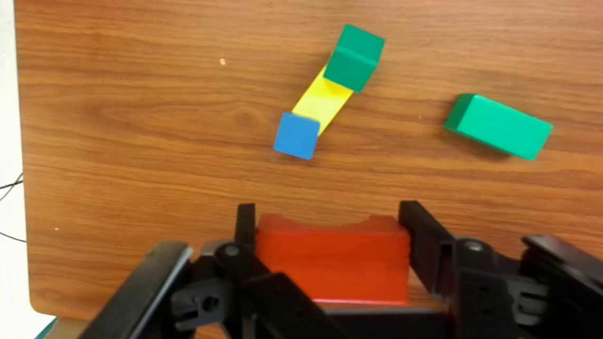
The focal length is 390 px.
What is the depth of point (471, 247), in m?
0.12
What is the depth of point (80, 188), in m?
0.36
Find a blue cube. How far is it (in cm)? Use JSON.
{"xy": [297, 135], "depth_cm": 28.4}
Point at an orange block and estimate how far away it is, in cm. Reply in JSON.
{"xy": [334, 266], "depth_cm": 15.3}
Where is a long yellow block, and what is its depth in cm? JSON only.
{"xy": [321, 103], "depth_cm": 30.8}
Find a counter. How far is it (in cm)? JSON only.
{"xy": [139, 150], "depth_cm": 34.8}
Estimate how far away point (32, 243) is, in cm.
38.3
